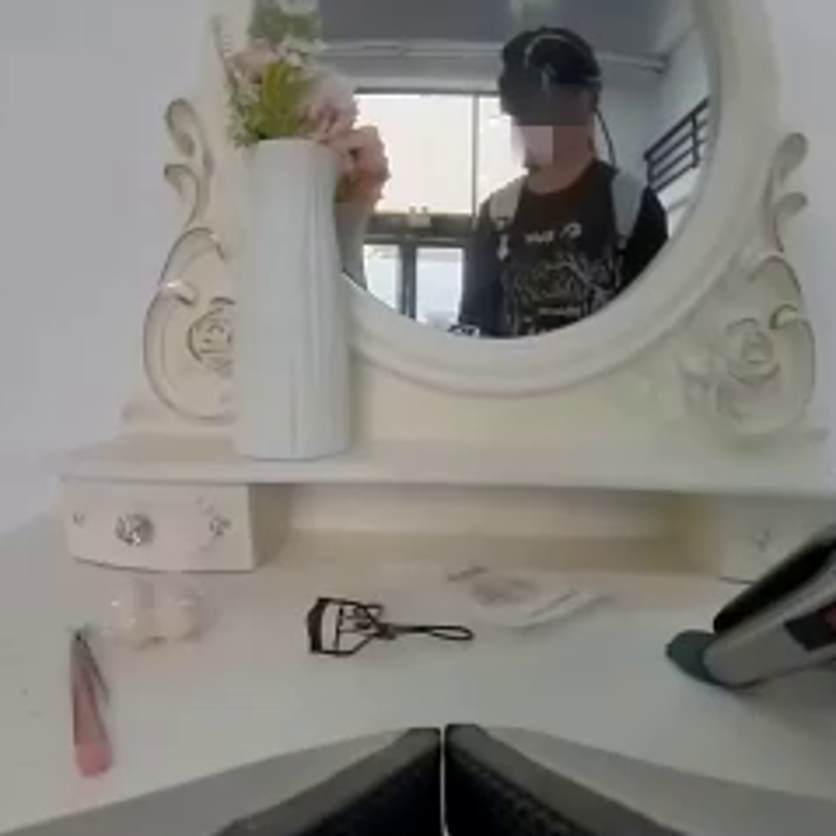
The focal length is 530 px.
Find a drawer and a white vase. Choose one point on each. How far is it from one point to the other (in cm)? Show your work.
Drawer: pixel (117, 526), depth ≈ 37.4 cm
White vase: pixel (295, 407), depth ≈ 38.3 cm
Difference in the image plane ≈ 17.1 cm
Depth difference = 38.3 − 37.4 = 0.9 cm
Distance = √(difference in the image plane² + depth difference²) = √(17.1² + 0.9²) = 17.1 cm
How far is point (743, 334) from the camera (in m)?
0.458
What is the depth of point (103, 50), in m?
0.393
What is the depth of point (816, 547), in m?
0.258
